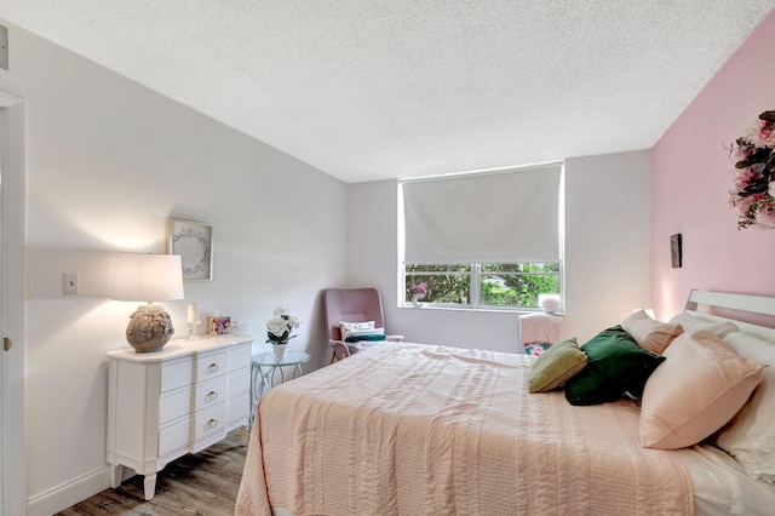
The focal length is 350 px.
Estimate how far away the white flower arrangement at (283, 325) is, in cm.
302.1
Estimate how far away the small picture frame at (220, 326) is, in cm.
285.4
